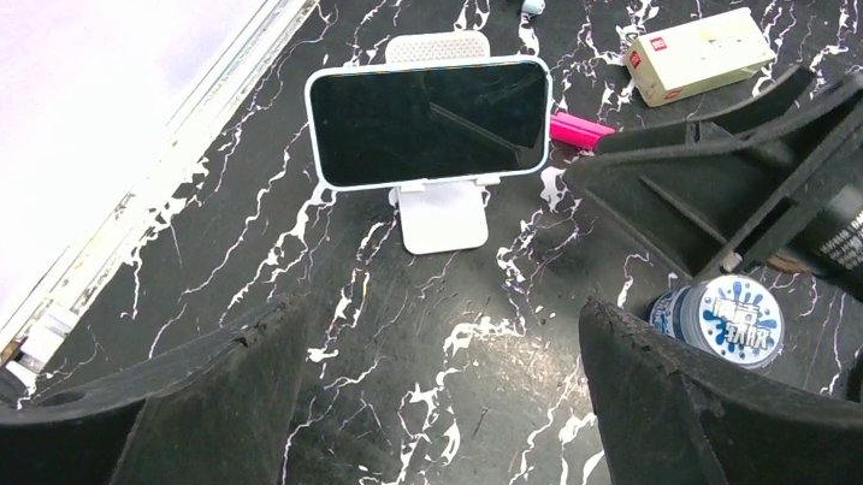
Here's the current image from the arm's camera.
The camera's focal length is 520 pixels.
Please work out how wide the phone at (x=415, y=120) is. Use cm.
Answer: 7.3 cm
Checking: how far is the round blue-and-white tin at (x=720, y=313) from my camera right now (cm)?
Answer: 34.6 cm
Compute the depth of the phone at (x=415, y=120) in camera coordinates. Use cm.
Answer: 32.3 cm
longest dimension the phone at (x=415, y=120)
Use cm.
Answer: 14.9 cm
